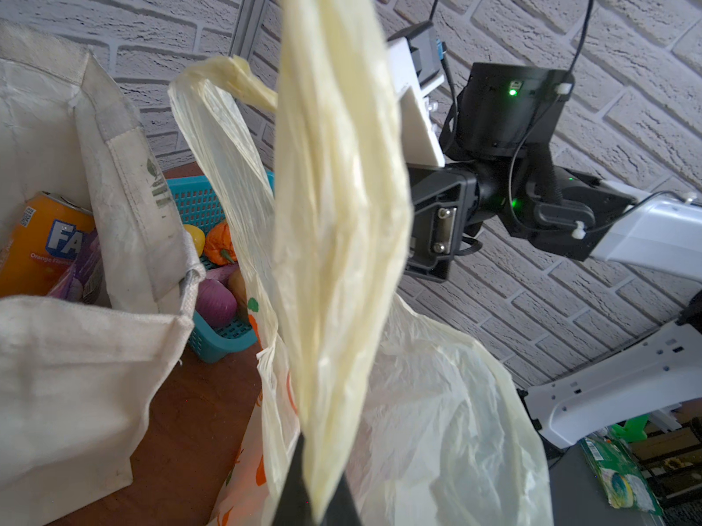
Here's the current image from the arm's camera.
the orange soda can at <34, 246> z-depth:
25.8 cm
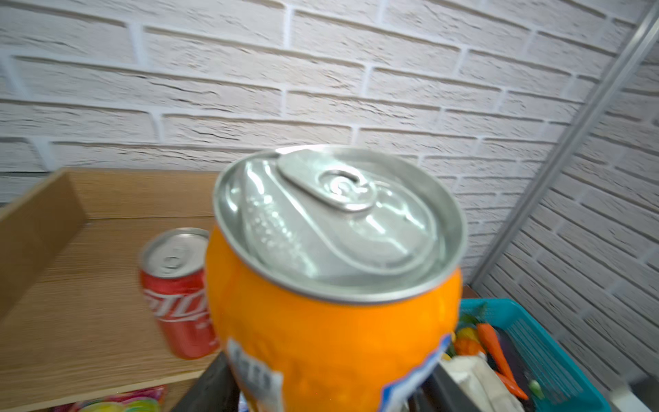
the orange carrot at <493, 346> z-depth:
57.8 cm
